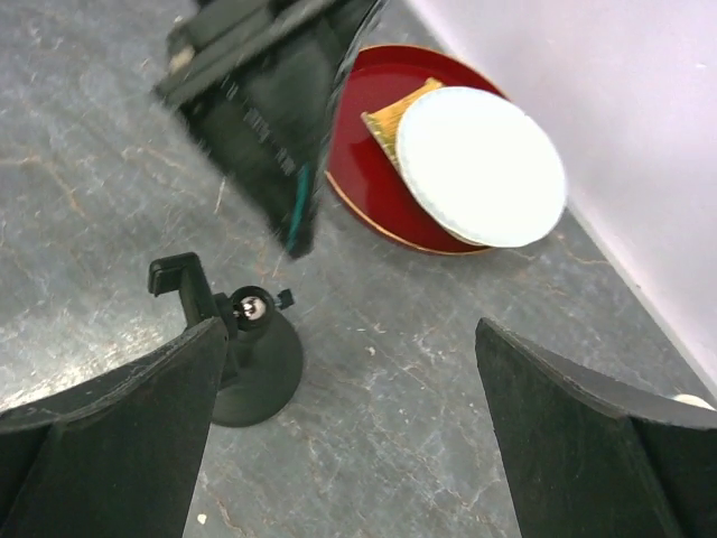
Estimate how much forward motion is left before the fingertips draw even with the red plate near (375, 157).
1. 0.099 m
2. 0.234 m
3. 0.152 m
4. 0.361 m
4
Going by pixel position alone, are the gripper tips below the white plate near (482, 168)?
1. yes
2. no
1
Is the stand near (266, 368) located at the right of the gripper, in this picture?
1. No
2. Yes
1
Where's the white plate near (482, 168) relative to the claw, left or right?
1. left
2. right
2
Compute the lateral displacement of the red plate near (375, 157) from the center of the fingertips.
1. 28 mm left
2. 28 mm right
2
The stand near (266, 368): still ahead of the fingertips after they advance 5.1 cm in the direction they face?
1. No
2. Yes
2
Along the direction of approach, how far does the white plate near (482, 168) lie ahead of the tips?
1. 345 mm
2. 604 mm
1
